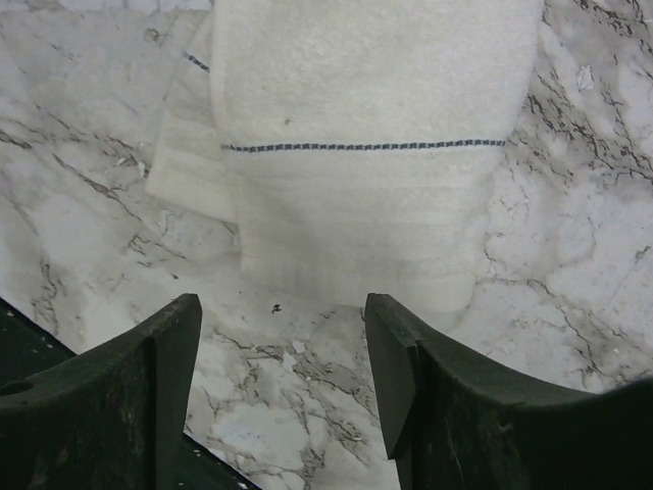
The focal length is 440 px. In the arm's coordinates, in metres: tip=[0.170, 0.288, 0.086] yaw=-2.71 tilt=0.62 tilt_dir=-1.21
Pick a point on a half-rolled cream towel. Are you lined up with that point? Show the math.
Half-rolled cream towel: at (368, 91)
Going straight down, the gripper lands at: (281, 249)
Offset right in the image ≈ 0.035 m
Offset up in the image ≈ 0.072 m
Image right, in the arm's axes = (cos(yaw), sin(yaw)) = (cos(-2.71), sin(-2.71)) = (-0.908, -0.418)
Image up, in the arm's axes = (-sin(yaw), cos(yaw)) = (0.418, -0.908)
Move = offset right × image right + offset up × image up = 0.035 × (-0.908, -0.418) + 0.072 × (0.418, -0.908) = (-0.002, -0.080) m
Goal = tip + move = (0.170, 0.288) + (-0.002, -0.080) = (0.168, 0.208) m
Length of the move = √((-0.002)² + (-0.080)²) = 0.080 m
Lined up (within 0.02 m)? 0.080 ≥ 0.02, so no
